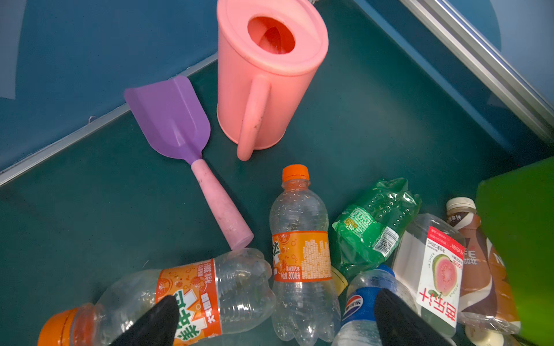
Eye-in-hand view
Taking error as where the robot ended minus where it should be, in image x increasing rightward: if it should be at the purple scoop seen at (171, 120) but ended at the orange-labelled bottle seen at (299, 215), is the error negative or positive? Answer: positive
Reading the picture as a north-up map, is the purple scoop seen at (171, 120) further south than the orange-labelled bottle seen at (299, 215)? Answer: no
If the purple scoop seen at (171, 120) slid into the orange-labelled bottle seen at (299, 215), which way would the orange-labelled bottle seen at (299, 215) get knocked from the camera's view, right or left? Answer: right
